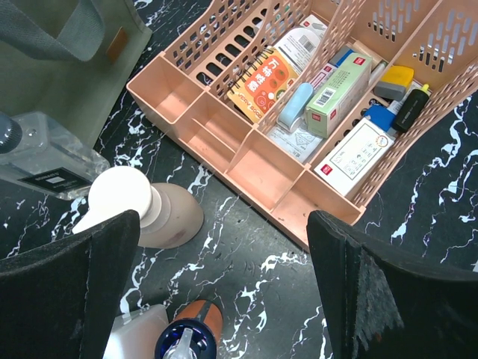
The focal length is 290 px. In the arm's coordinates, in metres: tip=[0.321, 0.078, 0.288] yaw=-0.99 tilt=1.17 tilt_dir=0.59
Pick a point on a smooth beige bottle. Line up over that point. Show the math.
Smooth beige bottle: pixel (172, 216)
Spot straight below the gripper: (232, 249)
Error right in the image: about -0.056 m
Error up in the image: about 0.022 m
Image right, in the arm's axes = (cos(yaw), sin(yaw)) = (cos(-0.99), sin(-0.99)) = (0.549, -0.836)
Image up, in the arm's axes = (-sin(yaw), cos(yaw)) = (0.836, 0.549)
Move = error right * image right + error up * image up = -0.056 * (0.549, -0.836) + 0.022 * (0.836, 0.549) = (-0.012, 0.059) m
Target = tip + move = (0.321, 0.078) + (-0.012, 0.059) = (0.309, 0.137) m
Distance to move = sqrt((-0.012)^2 + 0.059^2) = 0.060 m
Lined up to begin with (within 0.02 m)? 0.060 >= 0.02, so no
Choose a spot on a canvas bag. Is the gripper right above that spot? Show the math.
Canvas bag: pixel (70, 52)
Spot straight below the gripper: (232, 249)
Error right in the image: about -0.167 m
Error up in the image: about 0.190 m
Image right, in the arm's axes = (cos(yaw), sin(yaw)) = (cos(-0.99), sin(-0.99)) = (0.549, -0.836)
Image up, in the arm's axes = (-sin(yaw), cos(yaw)) = (0.836, 0.549)
Move = error right * image right + error up * image up = -0.167 * (0.549, -0.836) + 0.190 * (0.836, 0.549) = (0.067, 0.244) m
Target = tip + move = (0.321, 0.078) + (0.067, 0.244) = (0.388, 0.322) m
Distance to move = sqrt(0.067^2 + 0.244^2) = 0.253 m
Lined up (within 0.02 m)? 0.253 >= 0.02, so no
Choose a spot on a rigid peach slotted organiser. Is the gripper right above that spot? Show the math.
Rigid peach slotted organiser: pixel (426, 35)
Spot straight below the gripper: (232, 249)
Error right in the image: about 0.261 m
Error up in the image: about 0.272 m
Image right, in the arm's axes = (cos(yaw), sin(yaw)) = (cos(-0.99), sin(-0.99)) = (0.549, -0.836)
Image up, in the arm's axes = (-sin(yaw), cos(yaw)) = (0.836, 0.549)
Move = error right * image right + error up * image up = 0.261 * (0.549, -0.836) + 0.272 * (0.836, 0.549) = (0.371, -0.069) m
Target = tip + move = (0.321, 0.078) + (0.371, -0.069) = (0.692, 0.009) m
Distance to move = sqrt(0.371^2 + (-0.069)^2) = 0.377 m
Lined up (within 0.02 m)? 0.377 >= 0.02, so no
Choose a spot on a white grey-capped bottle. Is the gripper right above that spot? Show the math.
White grey-capped bottle: pixel (43, 158)
Spot straight below the gripper: (232, 249)
Error right in the image: about -0.188 m
Error up in the image: about 0.079 m
Image right, in the arm's axes = (cos(yaw), sin(yaw)) = (cos(-0.99), sin(-0.99)) = (0.549, -0.836)
Image up, in the arm's axes = (-sin(yaw), cos(yaw)) = (0.836, 0.549)
Move = error right * image right + error up * image up = -0.188 * (0.549, -0.836) + 0.079 * (0.836, 0.549) = (-0.037, 0.201) m
Target = tip + move = (0.321, 0.078) + (-0.037, 0.201) = (0.284, 0.279) m
Distance to move = sqrt((-0.037)^2 + 0.201^2) = 0.204 m
Lined up (within 0.02 m)? 0.204 >= 0.02, so no
